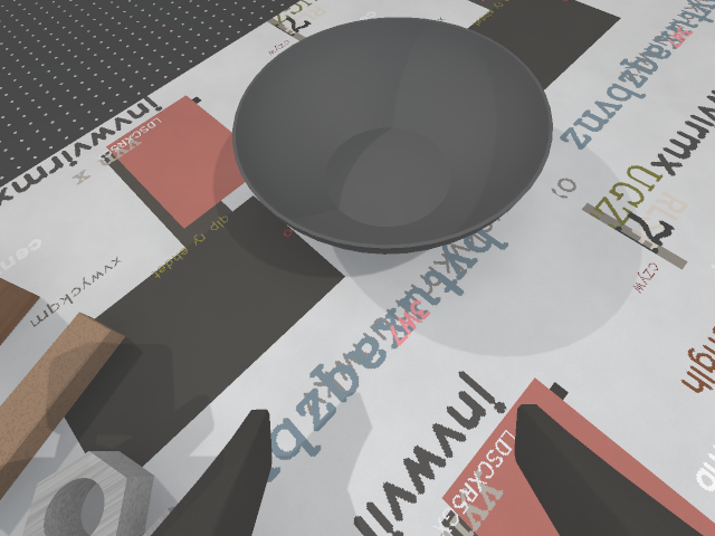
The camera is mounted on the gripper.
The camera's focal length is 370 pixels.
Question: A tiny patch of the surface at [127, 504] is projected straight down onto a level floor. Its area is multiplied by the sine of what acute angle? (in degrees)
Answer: 1 degree

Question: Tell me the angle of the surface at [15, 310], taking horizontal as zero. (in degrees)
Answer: 90 degrees

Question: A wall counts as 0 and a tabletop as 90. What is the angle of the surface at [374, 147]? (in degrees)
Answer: 90 degrees

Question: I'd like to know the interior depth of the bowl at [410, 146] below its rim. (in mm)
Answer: 49 mm

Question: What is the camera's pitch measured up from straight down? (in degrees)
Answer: 27 degrees

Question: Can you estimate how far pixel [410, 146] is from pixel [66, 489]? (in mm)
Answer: 251 mm

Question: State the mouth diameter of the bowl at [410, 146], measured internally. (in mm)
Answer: 160 mm

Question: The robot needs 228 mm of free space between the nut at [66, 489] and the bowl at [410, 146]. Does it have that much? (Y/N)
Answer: N

